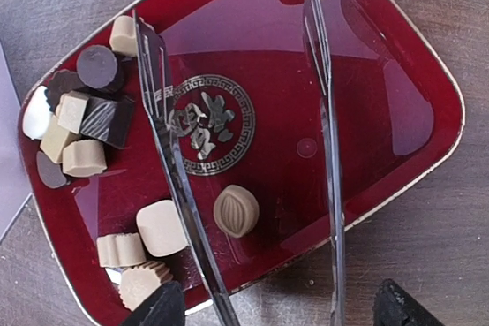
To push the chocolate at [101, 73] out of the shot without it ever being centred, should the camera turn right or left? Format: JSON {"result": "right"}
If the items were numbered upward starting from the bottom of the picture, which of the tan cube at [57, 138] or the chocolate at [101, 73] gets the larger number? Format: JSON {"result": "the chocolate"}
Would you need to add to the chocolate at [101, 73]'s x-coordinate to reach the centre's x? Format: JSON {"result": "yes"}
